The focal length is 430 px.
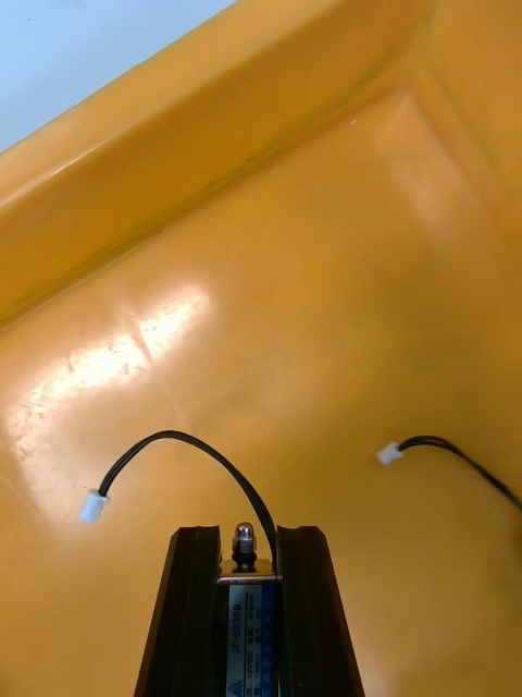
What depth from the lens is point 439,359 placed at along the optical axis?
0.577 feet

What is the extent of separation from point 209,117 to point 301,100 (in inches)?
1.51

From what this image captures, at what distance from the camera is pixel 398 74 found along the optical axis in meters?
0.16

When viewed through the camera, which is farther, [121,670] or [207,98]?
[121,670]

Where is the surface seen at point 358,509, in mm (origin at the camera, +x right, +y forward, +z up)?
(45, 178, -71)

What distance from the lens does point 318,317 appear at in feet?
0.59

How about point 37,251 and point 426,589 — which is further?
point 426,589

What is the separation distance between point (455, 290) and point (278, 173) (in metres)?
0.09

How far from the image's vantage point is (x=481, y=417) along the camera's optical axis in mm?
175

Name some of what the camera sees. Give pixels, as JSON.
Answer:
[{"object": "looping black cable", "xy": [188, 438]}]

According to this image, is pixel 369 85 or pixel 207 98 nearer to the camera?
pixel 207 98

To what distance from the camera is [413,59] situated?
0.16 metres

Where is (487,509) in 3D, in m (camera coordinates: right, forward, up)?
(0.098, 0.174, -0.070)

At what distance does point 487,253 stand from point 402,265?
3.5cm

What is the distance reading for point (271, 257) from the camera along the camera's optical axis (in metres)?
0.18

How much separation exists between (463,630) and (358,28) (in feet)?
0.74

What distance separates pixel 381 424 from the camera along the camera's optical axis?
177mm

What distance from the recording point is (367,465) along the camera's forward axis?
0.582 ft
